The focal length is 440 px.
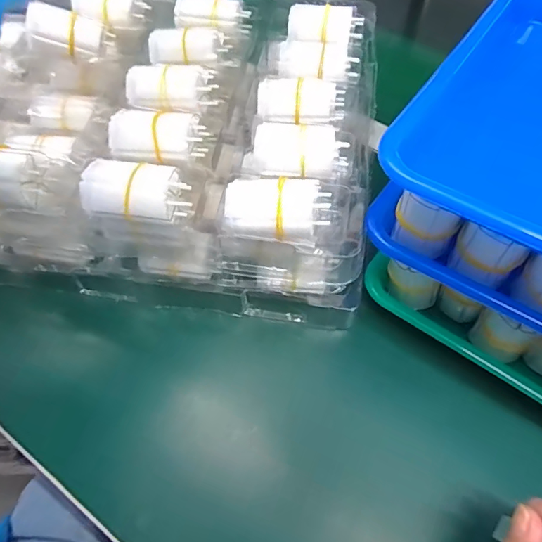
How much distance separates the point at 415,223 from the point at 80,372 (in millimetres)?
410

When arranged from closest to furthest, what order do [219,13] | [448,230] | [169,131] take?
[448,230] < [169,131] < [219,13]

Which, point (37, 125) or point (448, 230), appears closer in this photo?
point (448, 230)

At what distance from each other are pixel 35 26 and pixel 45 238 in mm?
170

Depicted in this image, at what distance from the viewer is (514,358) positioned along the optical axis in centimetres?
32.7

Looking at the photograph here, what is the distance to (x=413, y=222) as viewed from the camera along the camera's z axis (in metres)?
0.28

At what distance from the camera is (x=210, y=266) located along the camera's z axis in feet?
1.15

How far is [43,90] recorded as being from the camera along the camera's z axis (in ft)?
1.33

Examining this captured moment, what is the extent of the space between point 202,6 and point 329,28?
0.387 ft

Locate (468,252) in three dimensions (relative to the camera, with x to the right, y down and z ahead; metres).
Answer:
(0.123, -0.012, 0.269)

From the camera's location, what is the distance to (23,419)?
19.38 inches

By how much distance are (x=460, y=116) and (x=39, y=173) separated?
28.0 centimetres

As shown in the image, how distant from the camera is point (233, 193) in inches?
11.09

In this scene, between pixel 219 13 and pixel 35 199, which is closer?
pixel 35 199

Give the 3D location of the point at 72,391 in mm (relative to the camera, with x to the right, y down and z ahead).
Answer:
(-221, 135, 512)

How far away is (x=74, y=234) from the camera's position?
0.35 meters

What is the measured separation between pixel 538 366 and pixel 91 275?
354 mm

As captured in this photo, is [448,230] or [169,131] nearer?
[448,230]

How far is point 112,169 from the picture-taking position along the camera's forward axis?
0.29 m

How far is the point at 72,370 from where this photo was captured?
1.670ft

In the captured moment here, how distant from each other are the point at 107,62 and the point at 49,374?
1.081 feet

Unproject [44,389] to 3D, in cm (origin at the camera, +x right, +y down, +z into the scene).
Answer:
(-24.5, 12.8, 50.0)

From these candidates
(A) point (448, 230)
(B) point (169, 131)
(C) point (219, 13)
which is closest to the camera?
(A) point (448, 230)
